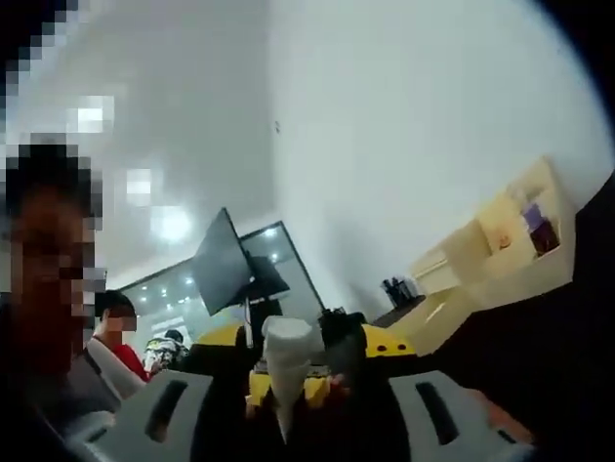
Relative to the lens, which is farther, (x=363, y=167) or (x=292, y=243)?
(x=292, y=243)

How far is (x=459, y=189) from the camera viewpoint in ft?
1.37

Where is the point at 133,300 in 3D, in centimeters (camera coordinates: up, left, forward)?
(-113.6, 284.4, 234.4)

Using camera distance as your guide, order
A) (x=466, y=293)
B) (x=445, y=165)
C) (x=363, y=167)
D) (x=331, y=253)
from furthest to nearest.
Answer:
(x=331, y=253), (x=363, y=167), (x=445, y=165), (x=466, y=293)

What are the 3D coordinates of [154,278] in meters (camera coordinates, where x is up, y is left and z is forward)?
(-0.748, 2.382, 2.529)

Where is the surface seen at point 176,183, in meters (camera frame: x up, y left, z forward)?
(0.469, 1.277, 1.690)

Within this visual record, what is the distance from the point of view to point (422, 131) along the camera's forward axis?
0.45 meters

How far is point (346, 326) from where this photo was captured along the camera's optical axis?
4.527 ft

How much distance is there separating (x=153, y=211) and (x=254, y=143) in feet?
4.32

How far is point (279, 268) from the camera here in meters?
2.82

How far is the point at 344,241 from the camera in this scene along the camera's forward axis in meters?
1.28

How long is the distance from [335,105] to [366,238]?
0.65m

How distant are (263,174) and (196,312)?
6.730 feet

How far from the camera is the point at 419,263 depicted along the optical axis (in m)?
0.39

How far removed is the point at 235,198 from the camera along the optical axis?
2323 millimetres

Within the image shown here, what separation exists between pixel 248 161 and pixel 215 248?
51.30 inches

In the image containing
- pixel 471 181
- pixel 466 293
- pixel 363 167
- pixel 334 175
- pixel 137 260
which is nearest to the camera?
pixel 466 293

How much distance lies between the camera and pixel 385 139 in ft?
1.99

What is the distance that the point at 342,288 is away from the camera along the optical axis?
5.518 ft

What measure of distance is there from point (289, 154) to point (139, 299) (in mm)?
3169

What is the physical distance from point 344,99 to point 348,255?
92.2 cm

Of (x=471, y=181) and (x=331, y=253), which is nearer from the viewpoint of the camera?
(x=471, y=181)
